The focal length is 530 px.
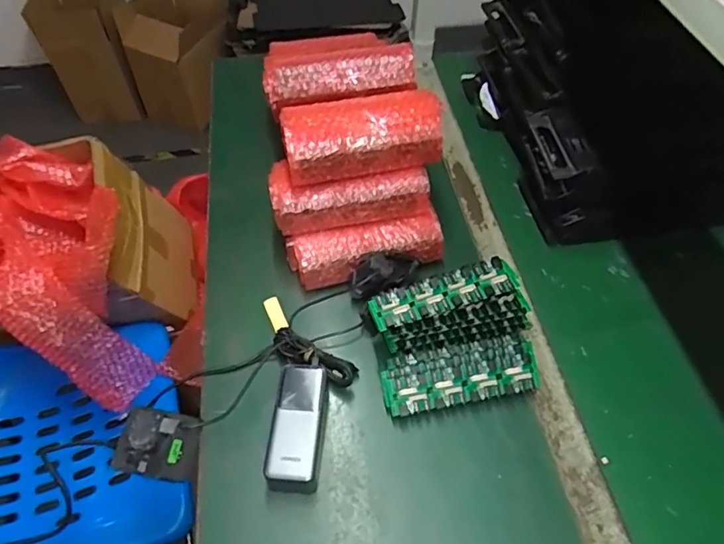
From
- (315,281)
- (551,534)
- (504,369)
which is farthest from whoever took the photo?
(315,281)

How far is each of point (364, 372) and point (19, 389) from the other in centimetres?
70.0

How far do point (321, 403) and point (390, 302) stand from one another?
0.464 ft

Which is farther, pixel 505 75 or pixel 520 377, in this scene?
pixel 505 75

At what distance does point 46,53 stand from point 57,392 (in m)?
1.835

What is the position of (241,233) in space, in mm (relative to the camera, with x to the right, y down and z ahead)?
(-211, -66, 921)

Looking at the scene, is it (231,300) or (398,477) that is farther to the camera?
(231,300)

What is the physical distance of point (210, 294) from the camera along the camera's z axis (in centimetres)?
93.4

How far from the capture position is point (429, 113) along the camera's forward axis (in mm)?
680

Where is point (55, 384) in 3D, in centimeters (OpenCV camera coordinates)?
(-57.7, 21.2, 99.5)

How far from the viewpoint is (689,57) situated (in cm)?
73.4

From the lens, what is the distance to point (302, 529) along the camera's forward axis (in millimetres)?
551

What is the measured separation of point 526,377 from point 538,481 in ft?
0.381

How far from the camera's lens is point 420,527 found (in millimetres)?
557

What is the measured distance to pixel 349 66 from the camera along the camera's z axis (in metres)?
0.744

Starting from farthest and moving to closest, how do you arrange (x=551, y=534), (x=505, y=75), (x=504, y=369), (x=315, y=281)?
(x=505, y=75)
(x=315, y=281)
(x=504, y=369)
(x=551, y=534)

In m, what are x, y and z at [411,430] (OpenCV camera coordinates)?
(0.058, 0.186, 0.623)

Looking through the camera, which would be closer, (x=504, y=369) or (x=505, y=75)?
(x=504, y=369)

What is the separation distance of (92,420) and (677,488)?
3.015 ft

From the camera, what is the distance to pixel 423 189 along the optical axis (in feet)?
2.292

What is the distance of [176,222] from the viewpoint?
3.769ft

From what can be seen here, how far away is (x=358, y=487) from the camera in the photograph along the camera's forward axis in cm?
58.0

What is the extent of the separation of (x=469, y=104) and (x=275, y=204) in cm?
50.4
